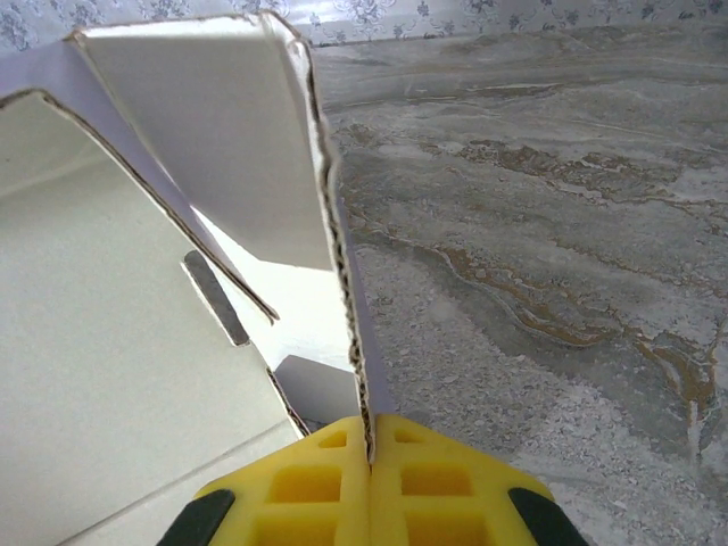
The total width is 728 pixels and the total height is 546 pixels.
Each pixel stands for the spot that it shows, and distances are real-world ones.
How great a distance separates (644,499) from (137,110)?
0.567 feet

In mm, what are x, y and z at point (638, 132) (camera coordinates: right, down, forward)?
(168, -87, 270)

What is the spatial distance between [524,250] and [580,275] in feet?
0.093

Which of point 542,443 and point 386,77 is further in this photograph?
point 386,77

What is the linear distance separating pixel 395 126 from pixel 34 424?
27.3cm

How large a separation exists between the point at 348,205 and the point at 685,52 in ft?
0.941

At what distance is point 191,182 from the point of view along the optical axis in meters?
0.086

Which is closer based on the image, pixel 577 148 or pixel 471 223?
pixel 471 223

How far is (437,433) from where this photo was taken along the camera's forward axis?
8.2cm

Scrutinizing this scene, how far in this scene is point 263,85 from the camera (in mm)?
65

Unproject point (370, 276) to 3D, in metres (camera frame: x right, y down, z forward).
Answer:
(0.002, 0.002, 0.222)

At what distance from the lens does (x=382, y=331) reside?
19.8 cm

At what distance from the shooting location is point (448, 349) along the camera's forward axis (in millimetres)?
186

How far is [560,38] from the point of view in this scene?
381 mm

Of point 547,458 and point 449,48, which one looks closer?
point 547,458

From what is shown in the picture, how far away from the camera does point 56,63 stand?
6.9 centimetres

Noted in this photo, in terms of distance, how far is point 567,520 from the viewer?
0.184ft
